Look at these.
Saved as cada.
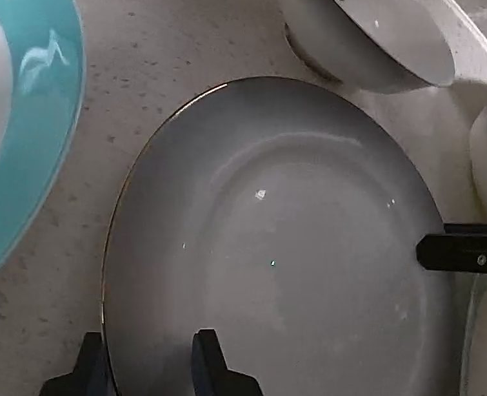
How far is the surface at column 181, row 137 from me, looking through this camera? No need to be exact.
15 centimetres
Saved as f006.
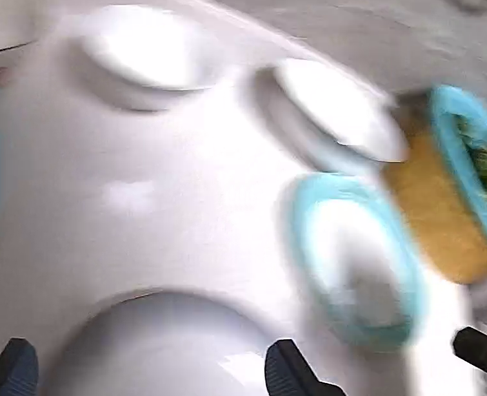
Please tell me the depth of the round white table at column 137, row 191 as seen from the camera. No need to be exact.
28 centimetres
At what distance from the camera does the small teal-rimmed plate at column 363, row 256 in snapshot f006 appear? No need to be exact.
39 centimetres
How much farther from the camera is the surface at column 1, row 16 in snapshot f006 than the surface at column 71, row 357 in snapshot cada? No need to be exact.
17 centimetres
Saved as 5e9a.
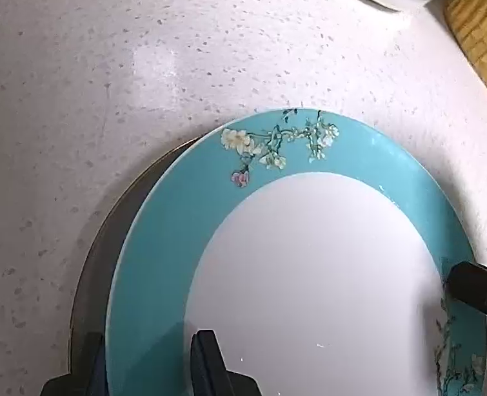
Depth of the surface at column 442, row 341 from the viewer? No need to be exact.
19 centimetres
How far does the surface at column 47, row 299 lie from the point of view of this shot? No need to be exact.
13 centimetres
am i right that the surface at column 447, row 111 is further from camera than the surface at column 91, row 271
yes
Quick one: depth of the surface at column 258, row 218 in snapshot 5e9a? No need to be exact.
18 centimetres
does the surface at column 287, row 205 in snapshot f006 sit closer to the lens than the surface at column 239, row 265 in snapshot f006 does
no
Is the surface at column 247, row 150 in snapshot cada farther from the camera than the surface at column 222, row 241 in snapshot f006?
no
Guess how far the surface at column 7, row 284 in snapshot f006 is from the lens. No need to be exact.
20 centimetres
